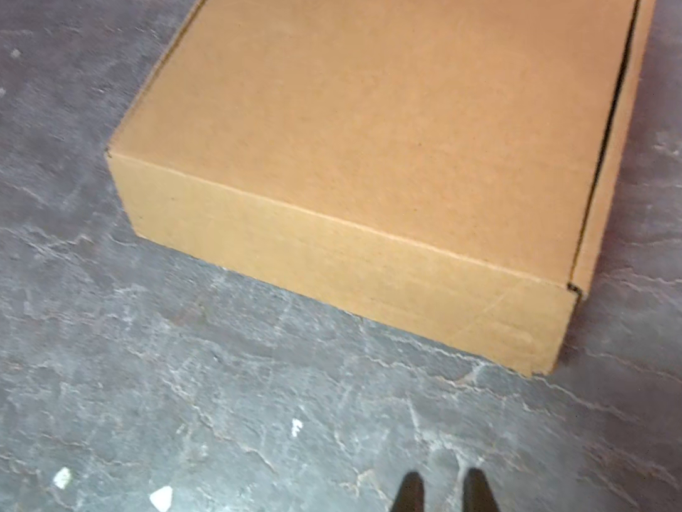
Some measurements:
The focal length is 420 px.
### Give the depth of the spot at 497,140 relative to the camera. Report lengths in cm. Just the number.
14.8

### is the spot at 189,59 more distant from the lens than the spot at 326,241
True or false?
True

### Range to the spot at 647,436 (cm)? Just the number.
13.1

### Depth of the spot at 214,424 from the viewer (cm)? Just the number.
19.4

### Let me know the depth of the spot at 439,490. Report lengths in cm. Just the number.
15.3

